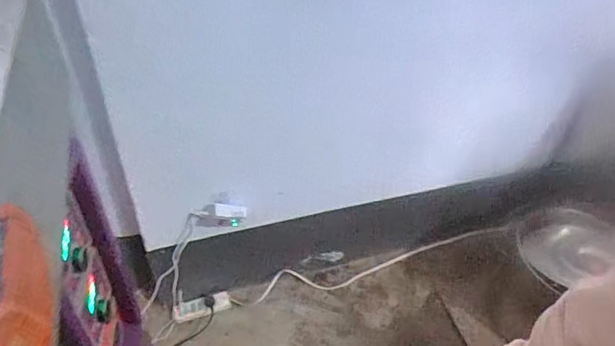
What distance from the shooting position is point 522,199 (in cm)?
169.8

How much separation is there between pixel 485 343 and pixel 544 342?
1482mm

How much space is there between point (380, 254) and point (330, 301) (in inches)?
10.39

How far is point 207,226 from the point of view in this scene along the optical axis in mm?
1386

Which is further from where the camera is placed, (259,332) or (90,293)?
(259,332)

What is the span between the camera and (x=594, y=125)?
140.2 centimetres

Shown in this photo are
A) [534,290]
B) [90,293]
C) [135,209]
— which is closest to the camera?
[90,293]

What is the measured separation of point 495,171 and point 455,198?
15.8 centimetres

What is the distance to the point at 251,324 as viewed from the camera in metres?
1.571

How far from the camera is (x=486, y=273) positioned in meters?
1.750

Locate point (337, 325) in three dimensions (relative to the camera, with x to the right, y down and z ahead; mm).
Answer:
(100, 513, 1580)

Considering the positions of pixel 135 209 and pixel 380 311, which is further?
pixel 380 311

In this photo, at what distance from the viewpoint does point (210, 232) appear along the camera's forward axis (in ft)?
4.617

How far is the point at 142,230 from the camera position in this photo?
1375mm

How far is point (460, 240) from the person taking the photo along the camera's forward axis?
1.799m

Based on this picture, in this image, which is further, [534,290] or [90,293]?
[534,290]

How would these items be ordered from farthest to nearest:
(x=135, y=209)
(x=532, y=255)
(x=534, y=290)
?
(x=534, y=290), (x=532, y=255), (x=135, y=209)

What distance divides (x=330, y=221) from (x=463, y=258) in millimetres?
546

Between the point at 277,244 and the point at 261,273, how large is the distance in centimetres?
12.6

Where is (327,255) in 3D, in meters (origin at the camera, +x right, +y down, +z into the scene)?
(0.073, 0.306, 1.747)

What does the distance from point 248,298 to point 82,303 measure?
1.129 m

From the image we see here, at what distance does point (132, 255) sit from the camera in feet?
4.738

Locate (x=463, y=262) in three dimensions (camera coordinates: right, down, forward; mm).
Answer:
(589, 338, 1779)
